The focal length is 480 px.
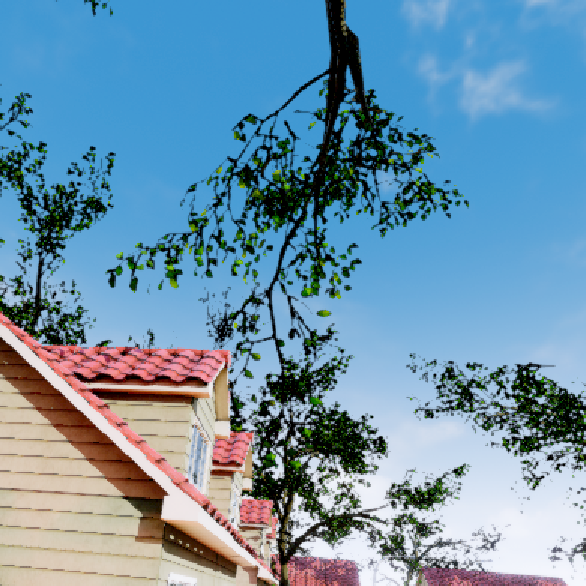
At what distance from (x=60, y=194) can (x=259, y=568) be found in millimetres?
21621

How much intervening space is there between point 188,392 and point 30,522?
114 inches

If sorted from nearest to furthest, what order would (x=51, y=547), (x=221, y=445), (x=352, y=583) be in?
(x=51, y=547), (x=221, y=445), (x=352, y=583)

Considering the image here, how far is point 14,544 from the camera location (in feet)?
18.9

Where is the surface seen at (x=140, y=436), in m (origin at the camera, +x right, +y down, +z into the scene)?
(-2.25, 2.13, 6.63)

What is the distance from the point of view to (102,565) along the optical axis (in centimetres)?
562

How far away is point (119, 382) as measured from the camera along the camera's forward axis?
24.5ft

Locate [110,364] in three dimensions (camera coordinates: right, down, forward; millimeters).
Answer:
(-3299, 1320, 8239)

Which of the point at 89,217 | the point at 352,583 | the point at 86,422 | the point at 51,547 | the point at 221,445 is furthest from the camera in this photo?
the point at 352,583

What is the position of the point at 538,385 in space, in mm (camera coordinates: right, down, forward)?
(6825, 2751, 14056)

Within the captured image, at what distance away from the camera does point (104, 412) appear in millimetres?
6663

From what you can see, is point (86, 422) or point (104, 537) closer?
point (104, 537)

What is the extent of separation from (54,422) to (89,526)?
1705mm

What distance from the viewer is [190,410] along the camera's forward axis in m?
7.35

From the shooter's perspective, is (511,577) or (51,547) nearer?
(51,547)

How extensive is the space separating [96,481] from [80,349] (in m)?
3.49

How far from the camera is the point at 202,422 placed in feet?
26.4

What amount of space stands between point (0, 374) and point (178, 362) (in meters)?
2.87

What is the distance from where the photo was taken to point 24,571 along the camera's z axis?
557 cm

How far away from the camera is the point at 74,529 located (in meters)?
5.87

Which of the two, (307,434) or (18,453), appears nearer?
(18,453)

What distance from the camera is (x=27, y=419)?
22.3 ft

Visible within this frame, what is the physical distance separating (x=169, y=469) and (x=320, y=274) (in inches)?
332
